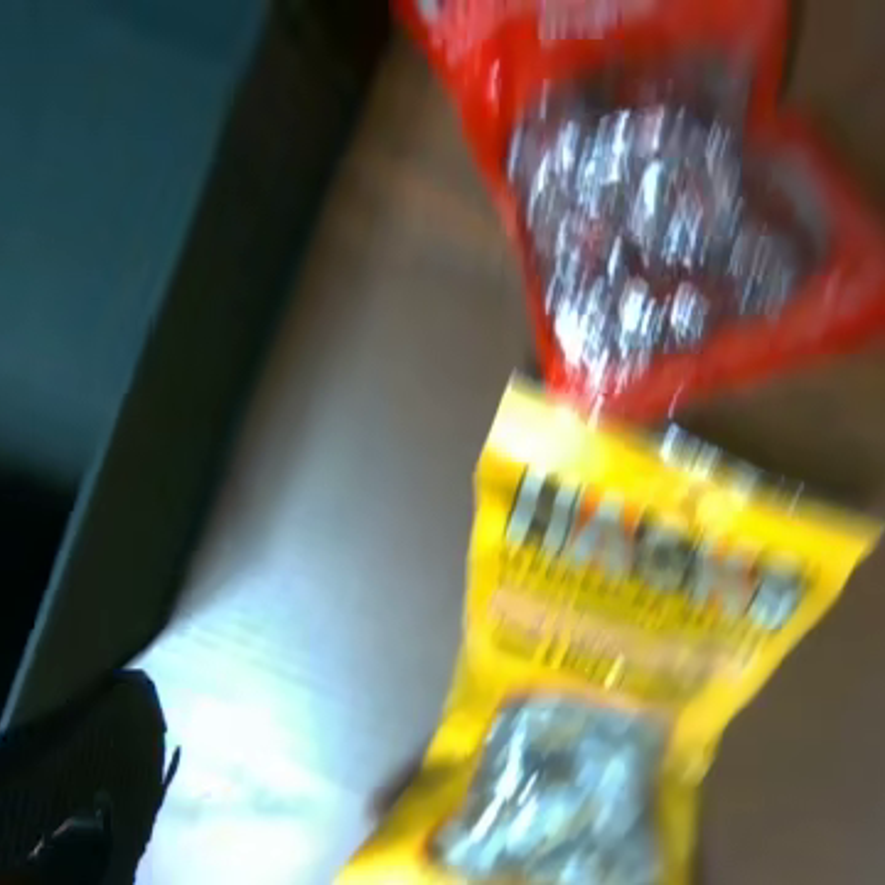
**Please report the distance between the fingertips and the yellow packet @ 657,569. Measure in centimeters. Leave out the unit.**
13.7

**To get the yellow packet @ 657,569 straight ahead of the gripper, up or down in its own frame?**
down

